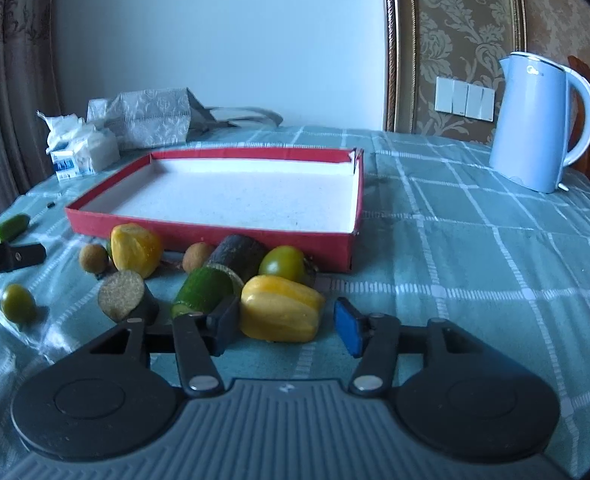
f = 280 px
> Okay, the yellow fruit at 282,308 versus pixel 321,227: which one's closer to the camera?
The yellow fruit at 282,308.
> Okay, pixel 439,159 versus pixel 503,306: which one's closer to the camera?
Pixel 503,306.
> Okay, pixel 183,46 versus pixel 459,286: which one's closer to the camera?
Pixel 459,286.
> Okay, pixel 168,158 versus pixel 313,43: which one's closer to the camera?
Pixel 168,158.
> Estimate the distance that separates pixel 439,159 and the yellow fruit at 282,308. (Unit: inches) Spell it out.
Seventeen inches.
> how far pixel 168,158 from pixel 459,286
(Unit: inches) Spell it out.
Sixteen inches.
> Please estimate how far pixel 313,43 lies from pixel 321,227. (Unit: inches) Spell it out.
Twenty-four inches.
